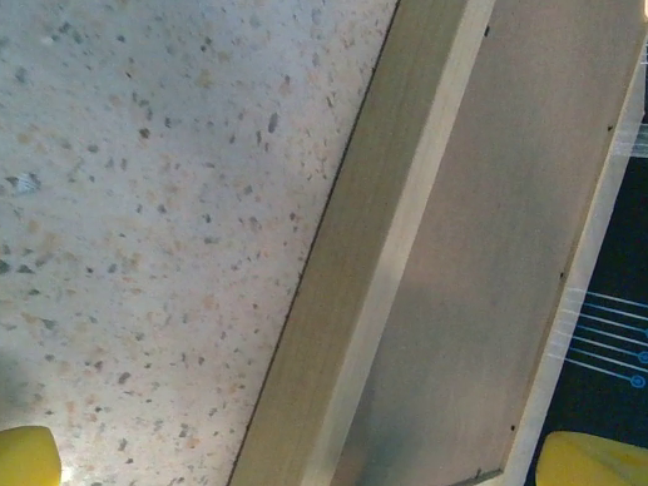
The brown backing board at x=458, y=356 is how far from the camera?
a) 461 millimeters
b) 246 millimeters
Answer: b
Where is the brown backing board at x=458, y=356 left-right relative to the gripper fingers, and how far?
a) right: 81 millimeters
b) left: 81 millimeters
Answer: a
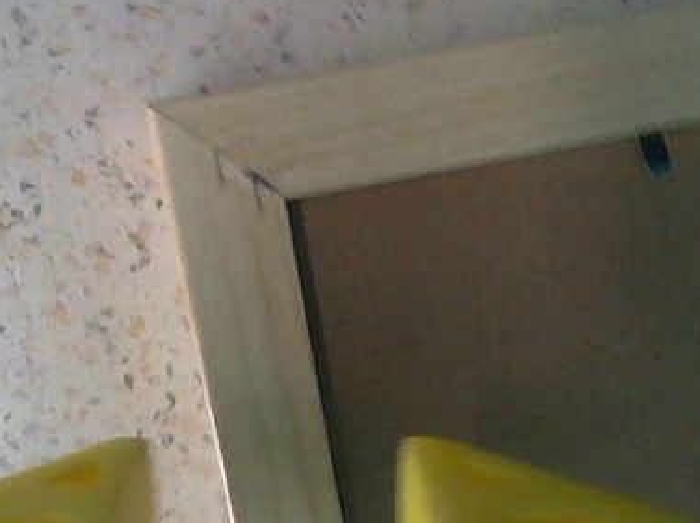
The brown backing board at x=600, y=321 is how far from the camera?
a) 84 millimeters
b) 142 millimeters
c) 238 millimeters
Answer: b
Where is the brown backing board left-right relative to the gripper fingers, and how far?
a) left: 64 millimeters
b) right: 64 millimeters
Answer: b
